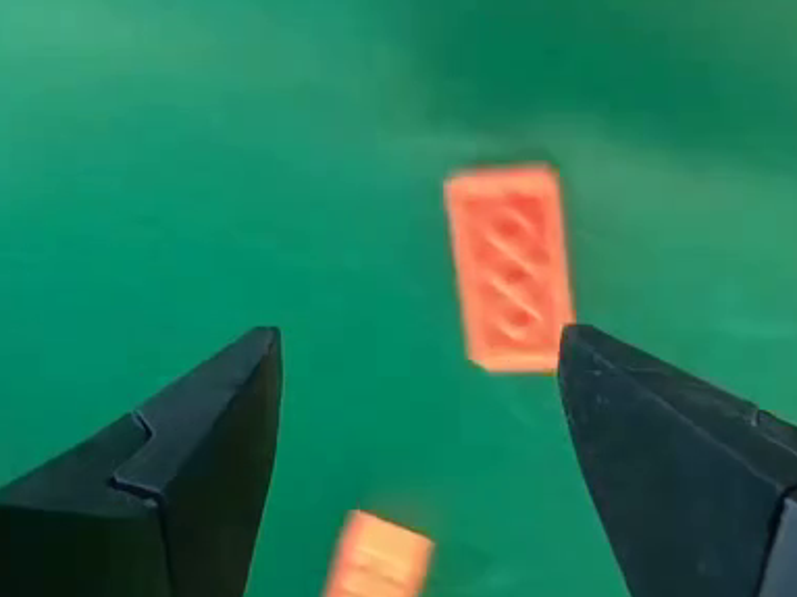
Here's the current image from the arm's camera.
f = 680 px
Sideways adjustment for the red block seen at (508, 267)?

right by 3.6 cm

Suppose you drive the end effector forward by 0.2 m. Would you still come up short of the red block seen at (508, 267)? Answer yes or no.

no

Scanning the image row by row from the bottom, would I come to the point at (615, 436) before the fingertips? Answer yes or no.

yes

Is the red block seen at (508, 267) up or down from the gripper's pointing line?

down

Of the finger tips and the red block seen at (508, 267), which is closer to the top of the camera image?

the red block seen at (508, 267)

